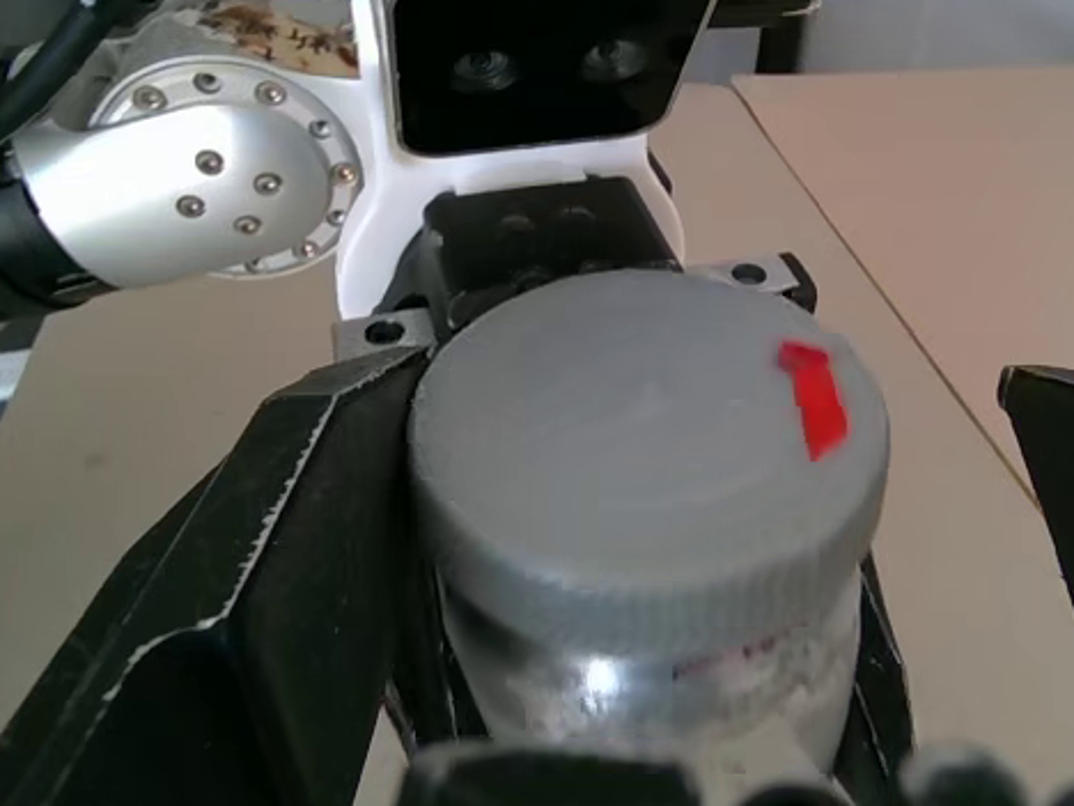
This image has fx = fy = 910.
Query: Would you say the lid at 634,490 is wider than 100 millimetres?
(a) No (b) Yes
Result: (a)
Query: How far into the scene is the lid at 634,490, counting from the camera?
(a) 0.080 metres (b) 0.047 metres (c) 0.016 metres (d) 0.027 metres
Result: (a)
